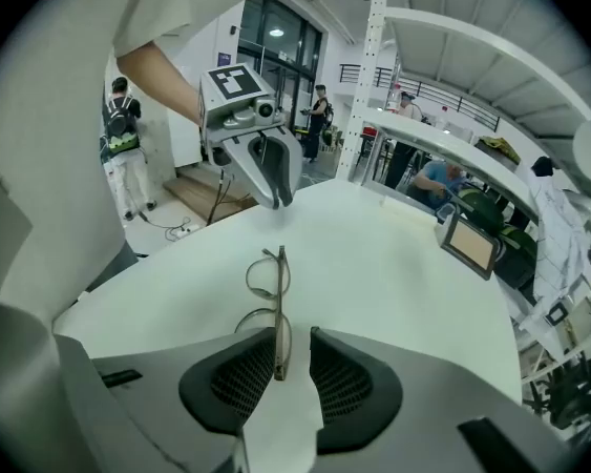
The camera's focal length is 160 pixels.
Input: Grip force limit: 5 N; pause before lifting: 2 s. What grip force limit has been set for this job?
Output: The grip force limit is 5 N.
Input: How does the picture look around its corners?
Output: The corners are darkened, with a curved wide-angle look.
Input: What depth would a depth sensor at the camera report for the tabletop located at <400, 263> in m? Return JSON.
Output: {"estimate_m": 0.238}
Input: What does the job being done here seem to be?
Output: Picking up eyeglasses
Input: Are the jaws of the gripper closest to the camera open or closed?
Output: Open
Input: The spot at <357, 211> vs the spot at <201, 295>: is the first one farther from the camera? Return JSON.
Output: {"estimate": true}
